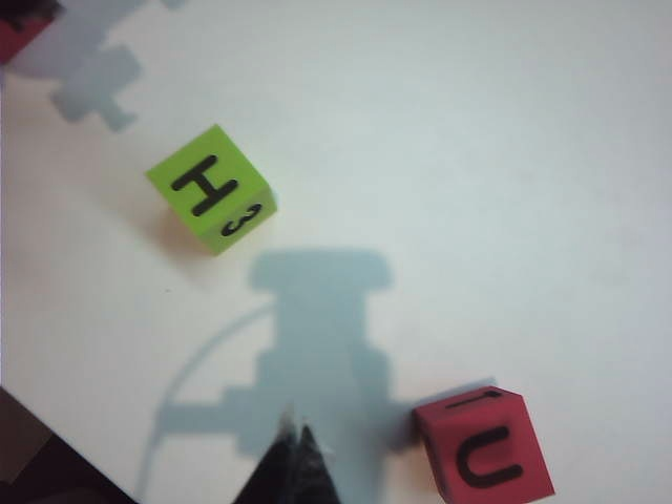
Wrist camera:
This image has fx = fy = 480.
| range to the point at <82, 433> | 29 cm |
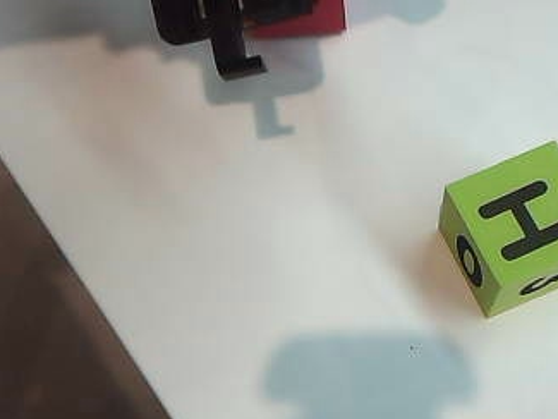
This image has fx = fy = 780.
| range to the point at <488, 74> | 40 cm |
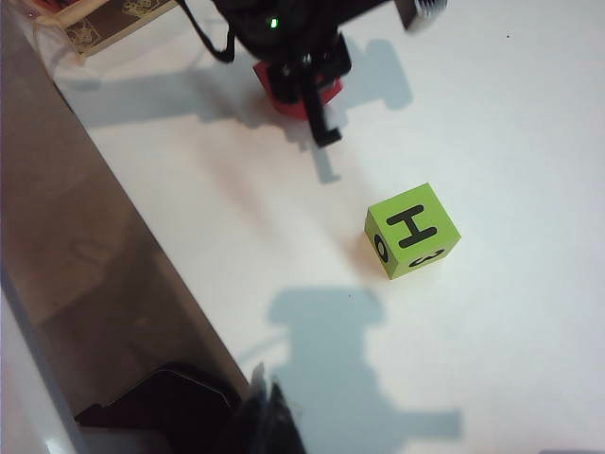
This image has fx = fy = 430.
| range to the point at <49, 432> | 33 cm |
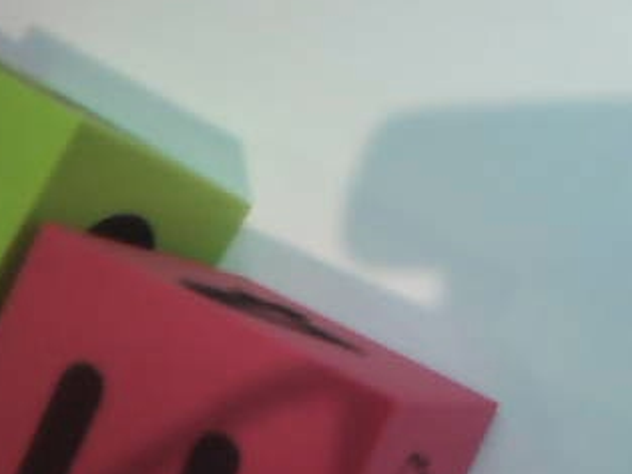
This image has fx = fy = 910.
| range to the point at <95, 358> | 11 cm |
